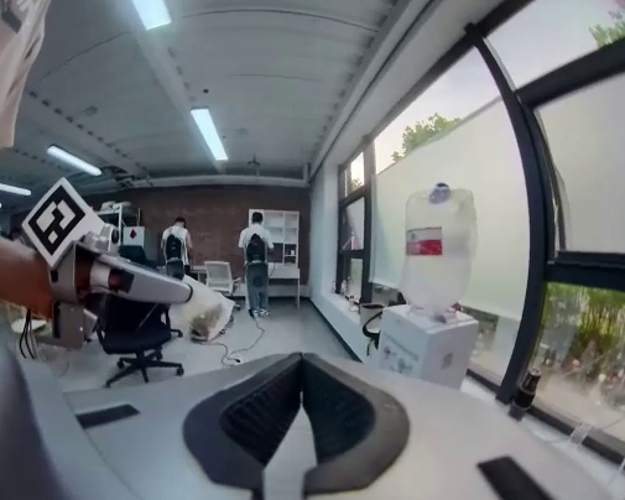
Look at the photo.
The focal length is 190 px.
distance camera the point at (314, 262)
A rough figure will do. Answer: 359 cm.
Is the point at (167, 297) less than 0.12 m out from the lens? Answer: No.
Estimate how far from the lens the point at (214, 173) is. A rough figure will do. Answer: 366 cm.
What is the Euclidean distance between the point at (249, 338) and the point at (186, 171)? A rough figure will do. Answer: 379 cm.
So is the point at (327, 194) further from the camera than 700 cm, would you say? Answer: No.
